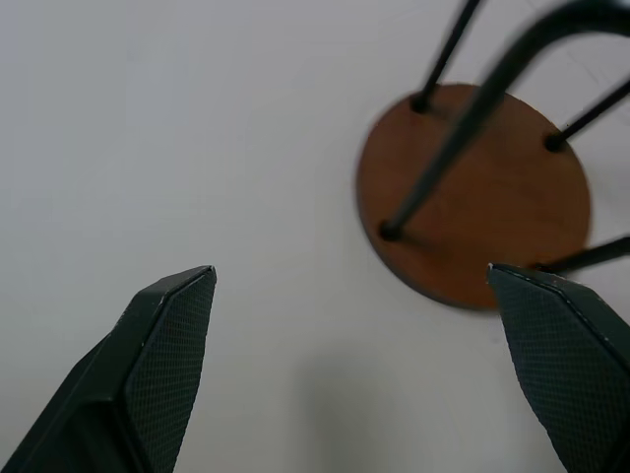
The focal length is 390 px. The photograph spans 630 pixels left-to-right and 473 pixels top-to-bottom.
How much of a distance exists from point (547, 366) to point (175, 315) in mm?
74

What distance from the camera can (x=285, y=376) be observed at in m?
0.140

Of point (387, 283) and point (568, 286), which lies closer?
point (568, 286)

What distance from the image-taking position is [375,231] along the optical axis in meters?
0.167

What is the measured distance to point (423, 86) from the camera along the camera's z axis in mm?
188

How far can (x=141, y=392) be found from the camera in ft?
0.198

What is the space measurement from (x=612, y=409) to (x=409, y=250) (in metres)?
0.107

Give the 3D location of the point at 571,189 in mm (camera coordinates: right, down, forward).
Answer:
(124, -22, 182)

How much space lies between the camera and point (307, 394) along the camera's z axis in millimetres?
140

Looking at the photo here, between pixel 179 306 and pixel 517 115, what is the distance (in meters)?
0.184

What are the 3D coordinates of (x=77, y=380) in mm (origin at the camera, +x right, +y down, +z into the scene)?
(-36, 22, 59)

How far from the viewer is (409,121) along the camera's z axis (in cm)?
18.2

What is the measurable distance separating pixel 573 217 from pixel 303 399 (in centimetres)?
14.6

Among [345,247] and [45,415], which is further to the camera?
[345,247]

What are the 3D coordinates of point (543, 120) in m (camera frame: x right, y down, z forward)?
(0.115, -0.056, 0.190)

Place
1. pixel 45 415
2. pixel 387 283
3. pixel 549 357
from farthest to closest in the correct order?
pixel 387 283, pixel 549 357, pixel 45 415

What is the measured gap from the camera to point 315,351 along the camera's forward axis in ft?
0.484

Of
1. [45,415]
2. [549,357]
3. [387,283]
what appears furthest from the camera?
[387,283]

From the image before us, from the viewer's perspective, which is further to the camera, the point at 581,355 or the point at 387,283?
the point at 387,283

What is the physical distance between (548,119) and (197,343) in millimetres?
195

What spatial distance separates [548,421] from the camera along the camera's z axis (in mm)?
76

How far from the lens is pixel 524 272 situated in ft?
0.290
